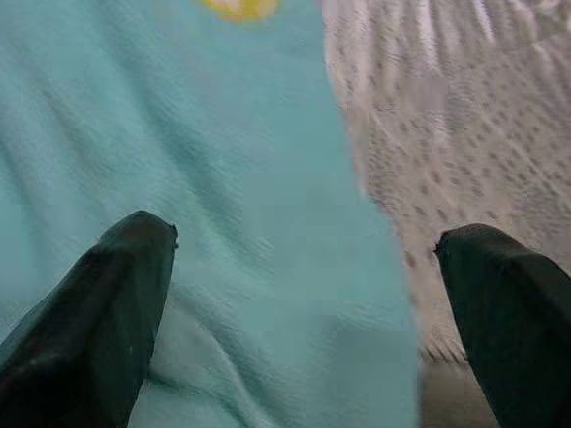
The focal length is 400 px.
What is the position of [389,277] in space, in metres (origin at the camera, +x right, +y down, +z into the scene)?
(0.046, 0.028, 0.177)

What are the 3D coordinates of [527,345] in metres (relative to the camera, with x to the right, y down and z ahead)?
(0.042, 0.023, 0.070)

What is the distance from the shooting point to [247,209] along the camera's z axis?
0.159 metres

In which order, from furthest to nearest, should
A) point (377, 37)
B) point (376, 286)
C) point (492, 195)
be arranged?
point (377, 37)
point (492, 195)
point (376, 286)

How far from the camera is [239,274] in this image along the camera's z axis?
0.142m

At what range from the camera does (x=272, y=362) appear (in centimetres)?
13.2

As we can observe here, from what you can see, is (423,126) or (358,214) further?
(423,126)

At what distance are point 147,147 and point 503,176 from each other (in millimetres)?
231

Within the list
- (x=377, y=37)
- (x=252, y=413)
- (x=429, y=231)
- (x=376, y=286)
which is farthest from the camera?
(x=377, y=37)

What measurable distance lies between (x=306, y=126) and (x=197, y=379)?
0.444 ft

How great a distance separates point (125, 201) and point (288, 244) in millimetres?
63

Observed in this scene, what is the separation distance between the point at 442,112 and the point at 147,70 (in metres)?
0.201

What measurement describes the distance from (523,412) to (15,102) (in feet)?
0.566

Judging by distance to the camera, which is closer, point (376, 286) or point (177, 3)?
point (376, 286)

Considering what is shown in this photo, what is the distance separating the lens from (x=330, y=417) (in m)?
0.132

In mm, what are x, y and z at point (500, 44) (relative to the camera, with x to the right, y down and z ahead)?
(203, -160, 381)

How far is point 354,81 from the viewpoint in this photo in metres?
0.258

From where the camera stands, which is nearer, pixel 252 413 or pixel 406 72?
pixel 252 413

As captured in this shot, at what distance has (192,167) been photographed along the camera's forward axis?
0.159 metres

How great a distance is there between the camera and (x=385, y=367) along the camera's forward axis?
148mm

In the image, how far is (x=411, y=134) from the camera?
0.830 ft

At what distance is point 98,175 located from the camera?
138 mm

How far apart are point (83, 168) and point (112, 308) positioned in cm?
8.9
